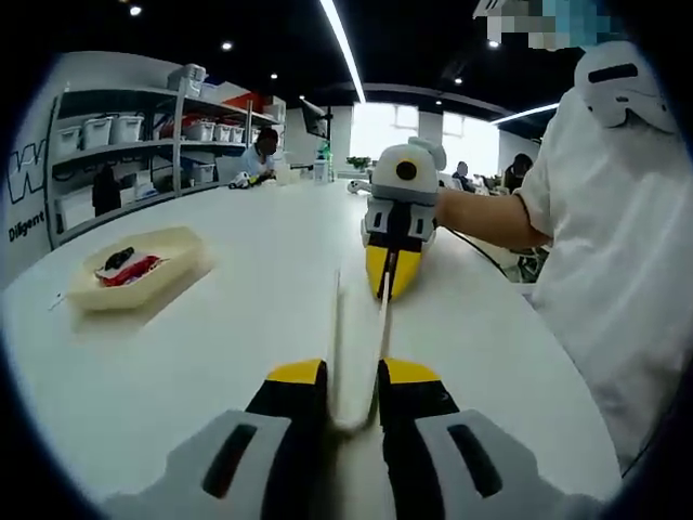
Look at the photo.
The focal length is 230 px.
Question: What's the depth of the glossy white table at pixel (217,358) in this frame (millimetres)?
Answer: 119 millimetres

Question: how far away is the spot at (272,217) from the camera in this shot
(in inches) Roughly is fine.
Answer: 18 inches

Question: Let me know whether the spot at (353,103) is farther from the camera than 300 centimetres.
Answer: Yes

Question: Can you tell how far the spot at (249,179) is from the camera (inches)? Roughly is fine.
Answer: 40 inches

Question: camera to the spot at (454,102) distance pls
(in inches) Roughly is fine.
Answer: 165 inches

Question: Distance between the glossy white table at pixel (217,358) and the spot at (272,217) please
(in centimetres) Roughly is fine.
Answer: 39 centimetres

